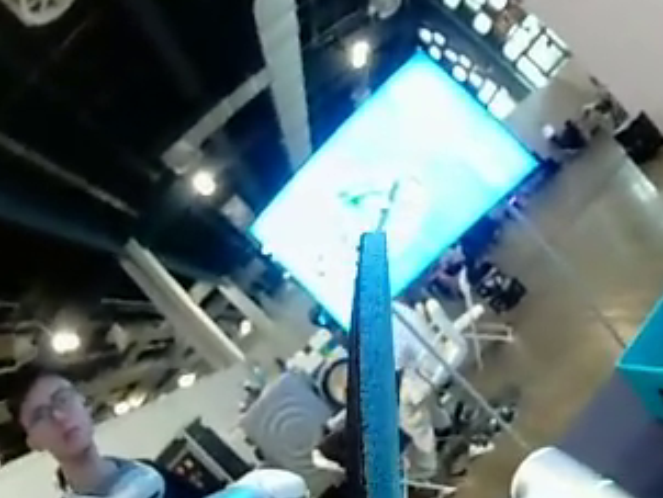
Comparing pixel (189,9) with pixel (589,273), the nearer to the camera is pixel (589,273).
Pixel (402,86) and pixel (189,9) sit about 4.1 m from each other.
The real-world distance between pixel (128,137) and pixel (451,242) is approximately 4.8 m.
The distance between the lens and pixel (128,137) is 5.2 m.
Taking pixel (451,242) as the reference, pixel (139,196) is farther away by 4.1 m.
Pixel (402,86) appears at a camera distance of 1.7 m.
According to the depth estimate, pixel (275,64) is 5.9 m from the camera.
